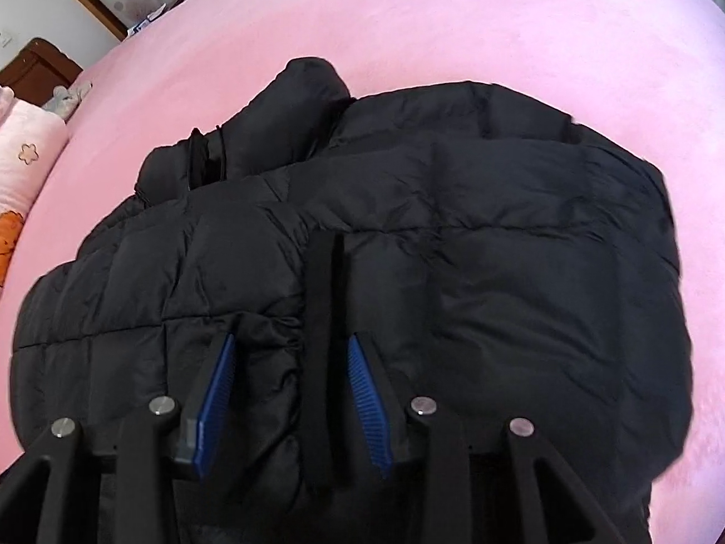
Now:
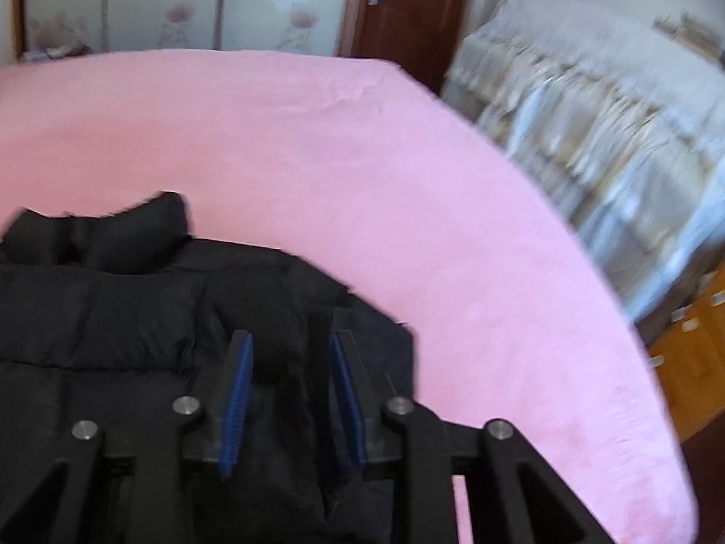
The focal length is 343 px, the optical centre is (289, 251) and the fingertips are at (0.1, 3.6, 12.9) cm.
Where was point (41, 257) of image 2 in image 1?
[178, 189]
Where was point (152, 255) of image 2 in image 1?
[305, 135]
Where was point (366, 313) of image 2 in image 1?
[598, 150]
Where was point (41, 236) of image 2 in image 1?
[172, 168]
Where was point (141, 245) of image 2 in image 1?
[286, 130]
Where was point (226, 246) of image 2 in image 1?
[400, 95]
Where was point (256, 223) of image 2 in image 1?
[428, 63]
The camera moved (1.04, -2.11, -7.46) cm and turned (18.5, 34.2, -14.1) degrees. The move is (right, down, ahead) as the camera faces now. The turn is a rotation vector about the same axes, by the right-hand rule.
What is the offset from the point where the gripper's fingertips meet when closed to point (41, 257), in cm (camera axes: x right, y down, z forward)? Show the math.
In image 1: (178, 189)
Lens distortion: too large to triangulate
Depth by eye ≈ 24.5 cm
Right of the camera ≈ -22.0 cm
Down from the camera ≈ 0.5 cm
Offset = (right, down, depth) − fingertips = (-22.0, 0.5, 24.5) − (0.1, 3.6, 12.9) = (-22.1, -3.1, 11.6) cm
Is that point where the fingertips would close? no
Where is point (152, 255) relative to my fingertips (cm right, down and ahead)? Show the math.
In image 1: (305, 135)
Lens distortion: too large to triangulate
Depth by eye ≈ 26.9 cm
Right of the camera ≈ -11.5 cm
Down from the camera ≈ 0.3 cm
Offset = (right, down, depth) − fingertips = (-11.5, 0.3, 26.9) − (0.1, 3.6, 12.9) = (-11.6, -3.3, 14.0) cm
Is that point where the fingertips would close? no
